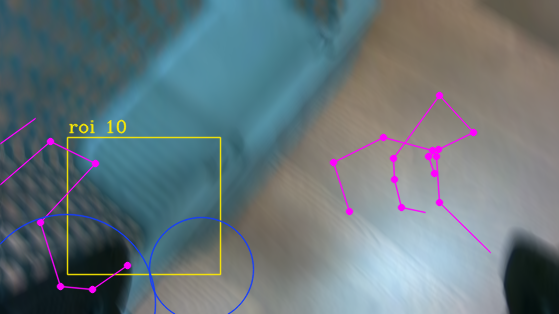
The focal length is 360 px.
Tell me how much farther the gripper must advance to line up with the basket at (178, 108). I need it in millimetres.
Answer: 381
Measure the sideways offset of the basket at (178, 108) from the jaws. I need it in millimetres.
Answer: left 183
